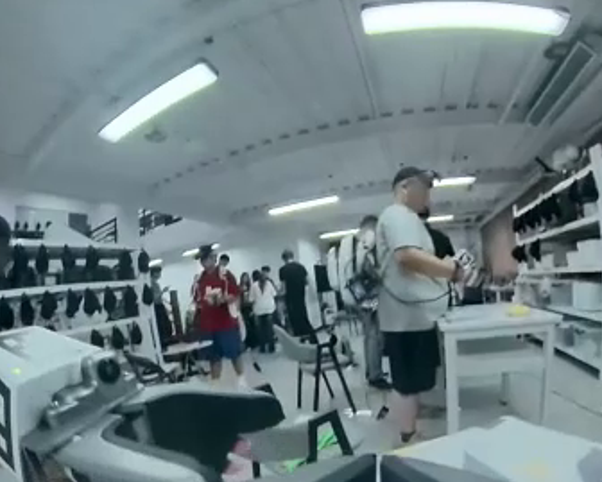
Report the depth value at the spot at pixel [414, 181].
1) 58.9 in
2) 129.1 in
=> 1
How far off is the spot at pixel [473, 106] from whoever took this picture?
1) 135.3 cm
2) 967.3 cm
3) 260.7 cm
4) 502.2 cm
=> 3
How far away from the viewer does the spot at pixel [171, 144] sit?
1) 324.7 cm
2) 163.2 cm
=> 1
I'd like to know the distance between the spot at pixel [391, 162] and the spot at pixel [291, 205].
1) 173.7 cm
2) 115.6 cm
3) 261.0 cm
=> 1
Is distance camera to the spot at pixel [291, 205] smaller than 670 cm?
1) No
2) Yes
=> 2
